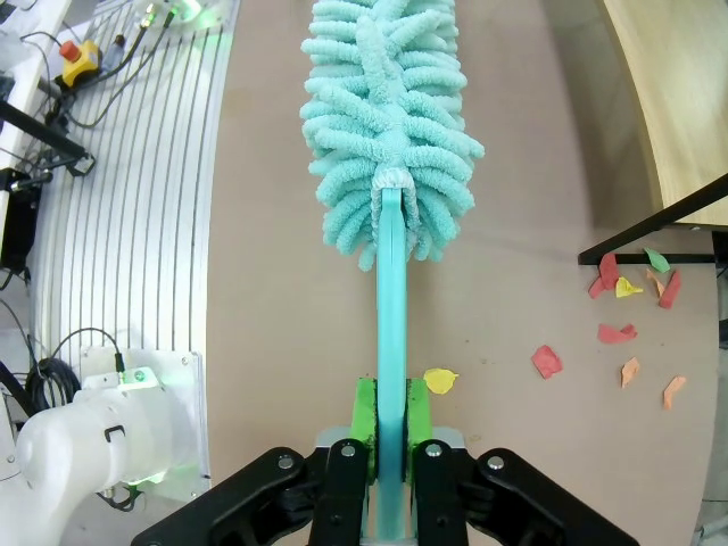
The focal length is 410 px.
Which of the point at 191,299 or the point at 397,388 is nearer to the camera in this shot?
the point at 397,388

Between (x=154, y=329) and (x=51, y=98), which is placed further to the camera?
(x=51, y=98)

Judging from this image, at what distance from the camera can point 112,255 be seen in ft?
1.985

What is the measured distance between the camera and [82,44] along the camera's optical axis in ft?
2.024

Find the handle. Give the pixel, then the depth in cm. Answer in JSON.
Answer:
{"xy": [390, 307], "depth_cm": 12.5}

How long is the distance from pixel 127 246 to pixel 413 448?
64.6 centimetres

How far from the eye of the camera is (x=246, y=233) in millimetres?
430

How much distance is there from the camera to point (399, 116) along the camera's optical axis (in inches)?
4.86

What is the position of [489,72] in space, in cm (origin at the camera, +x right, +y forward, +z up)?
(14.8, 41.8, 24.3)

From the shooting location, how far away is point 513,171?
1.321 feet

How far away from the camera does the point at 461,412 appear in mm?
383

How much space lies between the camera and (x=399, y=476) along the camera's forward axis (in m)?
0.121

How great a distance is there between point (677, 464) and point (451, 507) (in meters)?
0.461

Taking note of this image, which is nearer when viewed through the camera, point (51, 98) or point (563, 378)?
point (563, 378)

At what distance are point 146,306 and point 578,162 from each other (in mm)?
631

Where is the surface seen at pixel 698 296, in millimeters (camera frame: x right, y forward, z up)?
(389, 360, -17)

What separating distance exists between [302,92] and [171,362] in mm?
421

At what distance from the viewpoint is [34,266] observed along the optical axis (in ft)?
2.067
